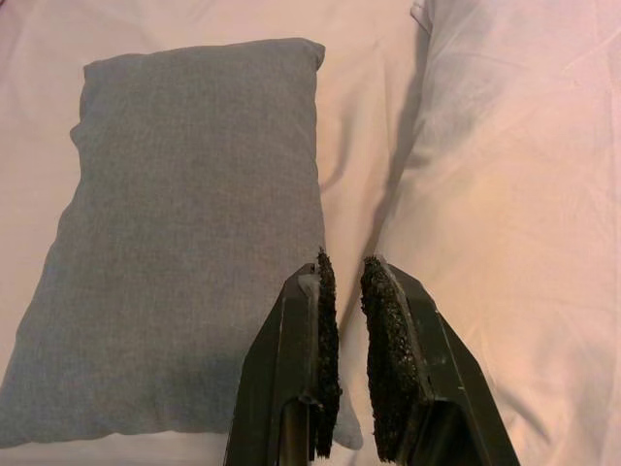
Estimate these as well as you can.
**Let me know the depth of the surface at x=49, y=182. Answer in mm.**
The range from the camera to the surface at x=49, y=182 is 455 millimetres.

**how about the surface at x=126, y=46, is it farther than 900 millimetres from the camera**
no

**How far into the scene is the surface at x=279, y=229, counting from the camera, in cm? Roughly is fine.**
The surface at x=279, y=229 appears at a camera distance of 30 centimetres.

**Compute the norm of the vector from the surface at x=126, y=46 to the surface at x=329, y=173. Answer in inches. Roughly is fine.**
The estimated distance from the surface at x=329, y=173 to the surface at x=126, y=46 is 15 inches.

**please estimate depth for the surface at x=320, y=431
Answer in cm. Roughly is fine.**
From where the picture was taken, the surface at x=320, y=431 is about 7 centimetres away.

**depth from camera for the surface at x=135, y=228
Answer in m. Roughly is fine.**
Relative to the camera, the surface at x=135, y=228 sits at a depth of 0.29 metres.

